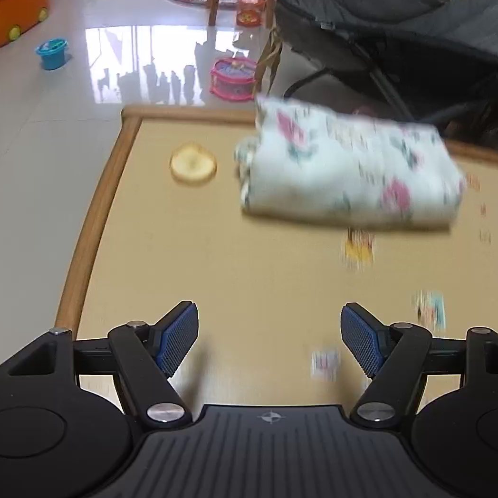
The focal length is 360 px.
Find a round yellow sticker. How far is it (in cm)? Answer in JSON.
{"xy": [193, 168], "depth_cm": 27.6}
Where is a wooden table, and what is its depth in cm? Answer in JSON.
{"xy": [230, 266], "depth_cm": 23.4}
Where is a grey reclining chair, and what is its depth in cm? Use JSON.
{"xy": [444, 28], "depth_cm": 85.3}
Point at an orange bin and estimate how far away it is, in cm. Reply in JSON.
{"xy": [11, 14], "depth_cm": 121.5}
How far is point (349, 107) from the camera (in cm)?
116.0
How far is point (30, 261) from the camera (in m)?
0.688
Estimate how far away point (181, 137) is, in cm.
30.2
